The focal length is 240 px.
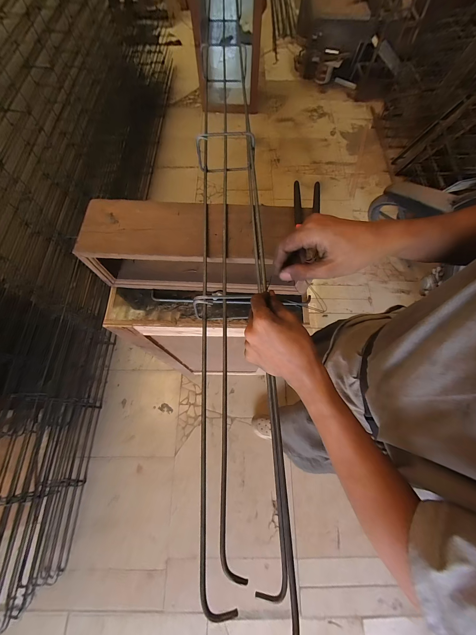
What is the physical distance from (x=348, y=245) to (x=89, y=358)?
151.1 centimetres

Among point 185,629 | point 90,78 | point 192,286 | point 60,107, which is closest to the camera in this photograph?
point 192,286

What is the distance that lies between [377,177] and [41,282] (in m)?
2.515

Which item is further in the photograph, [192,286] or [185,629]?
[185,629]

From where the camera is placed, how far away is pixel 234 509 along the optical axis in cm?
116.6

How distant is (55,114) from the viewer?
1.251m

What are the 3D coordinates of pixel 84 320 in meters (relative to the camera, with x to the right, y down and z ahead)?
(-0.855, 0.017, 1.345)

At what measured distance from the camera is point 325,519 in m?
1.254

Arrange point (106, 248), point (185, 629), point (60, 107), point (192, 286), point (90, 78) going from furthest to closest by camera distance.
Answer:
1. point (90, 78)
2. point (60, 107)
3. point (185, 629)
4. point (192, 286)
5. point (106, 248)

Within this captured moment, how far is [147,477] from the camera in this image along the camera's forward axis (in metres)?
1.234

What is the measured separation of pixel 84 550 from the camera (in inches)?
45.19

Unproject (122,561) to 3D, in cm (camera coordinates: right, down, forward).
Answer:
(-53.8, 113.8, 113.0)

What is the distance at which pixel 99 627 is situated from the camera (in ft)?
3.553

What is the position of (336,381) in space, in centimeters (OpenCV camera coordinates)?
(18.5, 12.1, 45.6)

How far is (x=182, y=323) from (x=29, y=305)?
3.361 ft

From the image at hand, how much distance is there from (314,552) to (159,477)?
82.0 cm

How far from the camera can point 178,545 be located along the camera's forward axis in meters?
1.164

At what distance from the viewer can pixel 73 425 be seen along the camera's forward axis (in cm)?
135.2

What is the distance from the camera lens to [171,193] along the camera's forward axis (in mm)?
2185

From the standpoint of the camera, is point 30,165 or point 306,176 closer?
point 30,165

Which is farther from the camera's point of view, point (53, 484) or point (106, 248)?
point (53, 484)

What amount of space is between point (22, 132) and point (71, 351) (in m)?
1.026

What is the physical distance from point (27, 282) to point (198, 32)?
223.7cm
